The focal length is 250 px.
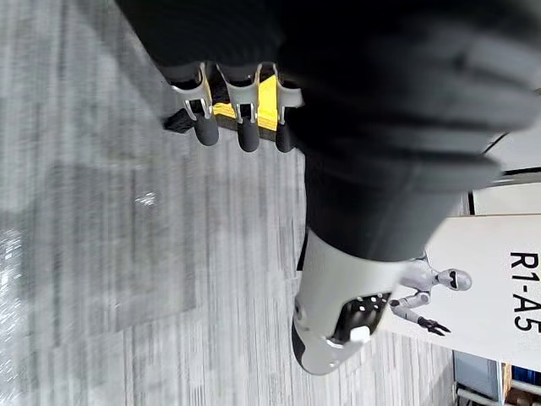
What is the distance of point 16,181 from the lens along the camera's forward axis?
0.440 metres

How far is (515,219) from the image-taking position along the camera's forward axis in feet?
2.386

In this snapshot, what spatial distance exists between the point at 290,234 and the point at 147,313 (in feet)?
1.546

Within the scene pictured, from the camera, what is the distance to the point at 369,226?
69 millimetres

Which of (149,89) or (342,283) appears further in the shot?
(149,89)

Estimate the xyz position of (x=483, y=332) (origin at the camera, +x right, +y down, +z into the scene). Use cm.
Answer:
(62.0, 36.7, 77.0)

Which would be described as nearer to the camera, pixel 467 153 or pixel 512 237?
pixel 467 153

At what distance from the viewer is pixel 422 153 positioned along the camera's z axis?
0.177 feet

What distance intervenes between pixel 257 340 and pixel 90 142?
2.135 feet

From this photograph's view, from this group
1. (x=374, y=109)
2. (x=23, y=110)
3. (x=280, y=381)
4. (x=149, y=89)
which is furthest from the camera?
(x=280, y=381)

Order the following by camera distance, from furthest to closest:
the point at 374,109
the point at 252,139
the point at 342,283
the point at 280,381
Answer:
the point at 280,381, the point at 252,139, the point at 342,283, the point at 374,109

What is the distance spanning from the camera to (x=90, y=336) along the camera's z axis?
1.622 ft

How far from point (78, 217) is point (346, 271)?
0.579m

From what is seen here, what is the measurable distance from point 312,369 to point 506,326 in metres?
0.876

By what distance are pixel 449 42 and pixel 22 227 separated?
624 mm

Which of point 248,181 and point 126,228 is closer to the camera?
point 126,228

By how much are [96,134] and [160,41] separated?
589mm

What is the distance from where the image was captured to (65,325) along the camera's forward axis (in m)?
0.471

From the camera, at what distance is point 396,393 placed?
51.96 inches

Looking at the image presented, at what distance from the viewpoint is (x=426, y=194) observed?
2.37 inches

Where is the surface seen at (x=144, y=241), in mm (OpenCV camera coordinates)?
(-299, 67, 567)

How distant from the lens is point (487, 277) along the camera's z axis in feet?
2.524

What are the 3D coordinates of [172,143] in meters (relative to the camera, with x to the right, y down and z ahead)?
(-0.262, -0.167, 0.628)
